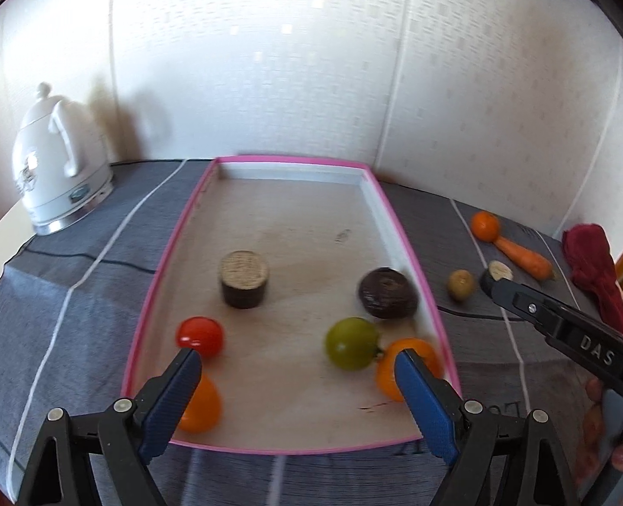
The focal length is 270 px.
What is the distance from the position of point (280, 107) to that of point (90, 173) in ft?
0.844

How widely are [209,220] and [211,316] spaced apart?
0.113m

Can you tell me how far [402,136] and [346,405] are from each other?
0.308 m

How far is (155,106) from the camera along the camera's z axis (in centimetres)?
28.9

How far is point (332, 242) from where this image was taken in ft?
0.801

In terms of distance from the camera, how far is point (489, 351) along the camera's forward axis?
6.87 inches

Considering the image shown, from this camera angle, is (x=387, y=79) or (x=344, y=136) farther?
(x=344, y=136)

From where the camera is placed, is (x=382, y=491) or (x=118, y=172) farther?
(x=118, y=172)

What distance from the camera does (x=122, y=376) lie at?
0.415 feet

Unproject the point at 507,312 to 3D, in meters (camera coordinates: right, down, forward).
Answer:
(0.197, 0.054, 0.208)

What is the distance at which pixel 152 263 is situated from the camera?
203 mm

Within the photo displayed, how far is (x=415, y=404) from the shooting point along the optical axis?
0.267 feet

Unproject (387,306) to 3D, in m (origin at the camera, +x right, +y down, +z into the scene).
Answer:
(0.053, 0.036, 0.175)

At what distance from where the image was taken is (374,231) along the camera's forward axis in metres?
0.265

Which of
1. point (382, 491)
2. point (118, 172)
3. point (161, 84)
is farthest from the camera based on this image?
point (118, 172)

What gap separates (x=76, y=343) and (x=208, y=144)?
0.299m

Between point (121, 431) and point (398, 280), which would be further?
point (398, 280)

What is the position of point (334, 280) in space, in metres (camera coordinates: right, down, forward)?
(0.018, 0.022, 0.211)

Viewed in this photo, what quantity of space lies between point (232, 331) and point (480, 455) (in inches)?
6.19

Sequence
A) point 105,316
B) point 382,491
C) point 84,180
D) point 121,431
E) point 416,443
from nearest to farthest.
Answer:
point 121,431
point 382,491
point 416,443
point 105,316
point 84,180

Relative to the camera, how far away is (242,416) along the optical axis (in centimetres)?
12.6

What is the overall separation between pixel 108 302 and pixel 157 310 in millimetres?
54

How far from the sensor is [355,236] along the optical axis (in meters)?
0.255
